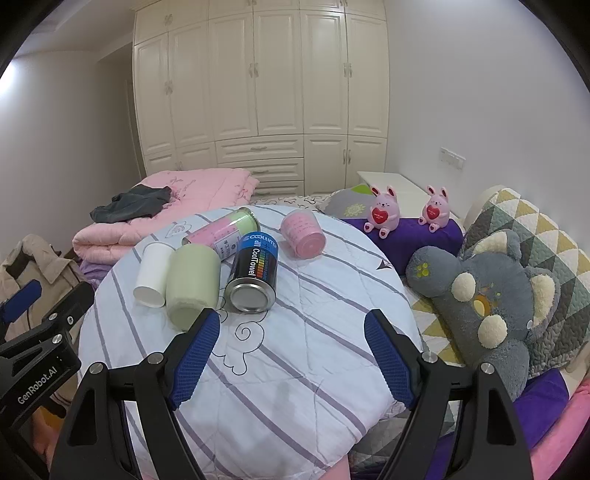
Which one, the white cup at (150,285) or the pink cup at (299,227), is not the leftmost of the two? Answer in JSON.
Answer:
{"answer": "the pink cup"}
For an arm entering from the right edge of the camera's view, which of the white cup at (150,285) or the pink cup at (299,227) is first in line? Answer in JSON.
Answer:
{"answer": "the pink cup"}
